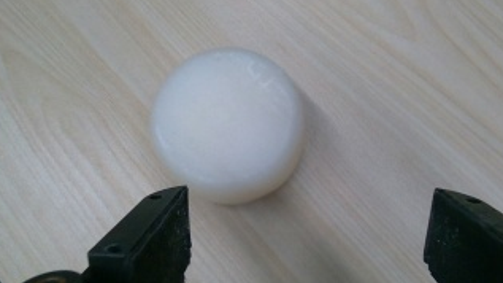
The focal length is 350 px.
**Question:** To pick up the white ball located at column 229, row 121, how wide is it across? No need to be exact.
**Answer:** 6 centimeters

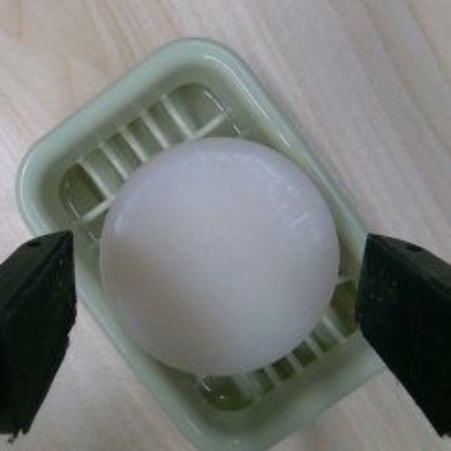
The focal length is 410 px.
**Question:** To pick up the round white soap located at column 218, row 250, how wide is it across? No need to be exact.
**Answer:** 6 centimeters

